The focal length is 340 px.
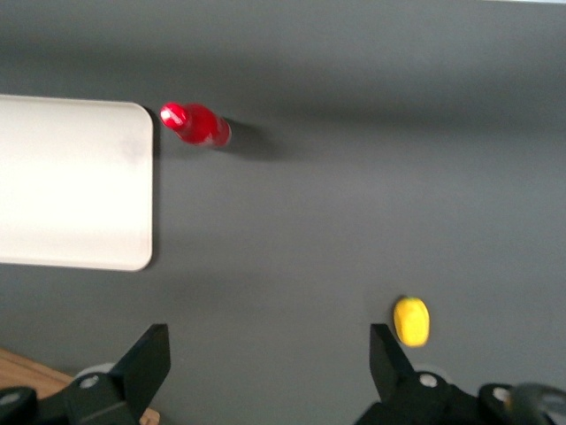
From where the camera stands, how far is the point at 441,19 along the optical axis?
51.9 centimetres

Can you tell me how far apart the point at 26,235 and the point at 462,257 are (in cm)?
72.7

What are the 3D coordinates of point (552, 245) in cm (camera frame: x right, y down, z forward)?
(44.6, 5.5, 56.7)

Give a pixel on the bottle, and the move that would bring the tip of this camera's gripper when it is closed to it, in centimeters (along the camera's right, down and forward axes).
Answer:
[195,123], offset (-9.6, -15.6, 23.8)

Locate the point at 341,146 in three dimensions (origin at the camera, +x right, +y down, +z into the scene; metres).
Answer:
(0.087, -0.106, 0.543)

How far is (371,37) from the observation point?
1.711 feet

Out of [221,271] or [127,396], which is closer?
[127,396]

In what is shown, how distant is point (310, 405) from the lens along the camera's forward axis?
0.60 m

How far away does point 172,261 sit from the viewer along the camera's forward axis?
567 millimetres

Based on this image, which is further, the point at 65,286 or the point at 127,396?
the point at 65,286

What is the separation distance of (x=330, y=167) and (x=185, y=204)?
0.795 ft

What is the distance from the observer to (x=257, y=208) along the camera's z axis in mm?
556

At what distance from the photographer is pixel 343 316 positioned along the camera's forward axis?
0.58 m

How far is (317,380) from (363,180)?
14.06 inches

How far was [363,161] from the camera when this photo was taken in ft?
1.79

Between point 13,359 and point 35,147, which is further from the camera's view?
point 13,359

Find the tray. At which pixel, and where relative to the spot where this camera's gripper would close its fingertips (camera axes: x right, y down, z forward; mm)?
(71, 182), offset (-340, -102, 393)

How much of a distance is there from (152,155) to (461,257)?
534mm

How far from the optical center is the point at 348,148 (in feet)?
1.78
